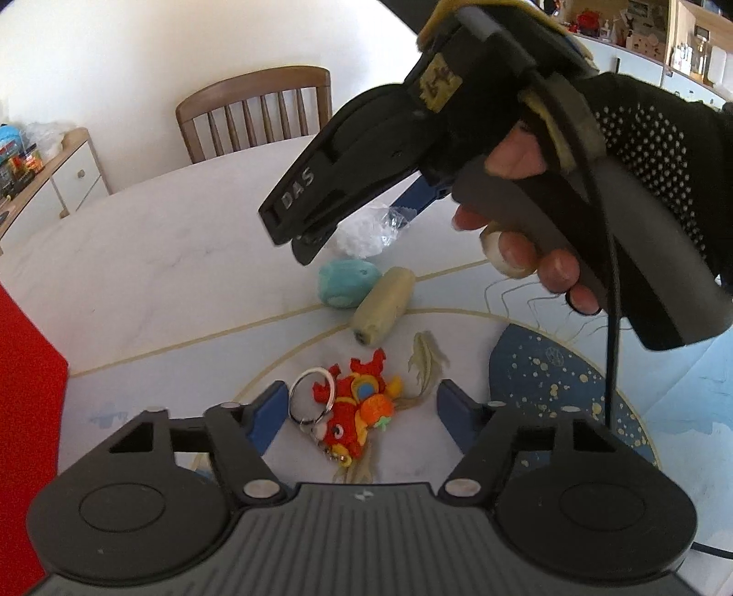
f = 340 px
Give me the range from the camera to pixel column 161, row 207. 31.9 cm
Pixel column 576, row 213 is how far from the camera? 9.7 cm
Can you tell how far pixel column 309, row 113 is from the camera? 91.4 cm
